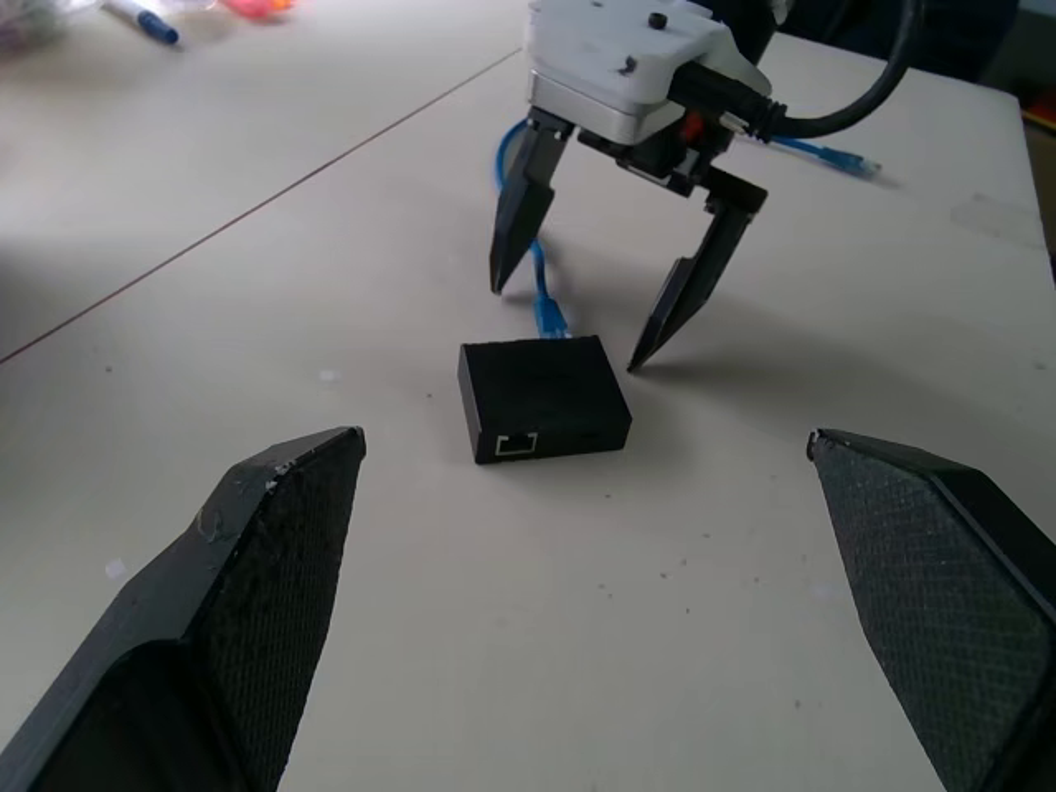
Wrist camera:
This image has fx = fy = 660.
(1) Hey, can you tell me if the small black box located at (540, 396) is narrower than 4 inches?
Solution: Yes
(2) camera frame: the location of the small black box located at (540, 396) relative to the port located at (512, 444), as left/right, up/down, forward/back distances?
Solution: Right by 0.4 inches, up by 0.7 inches, forward by 0.3 inches
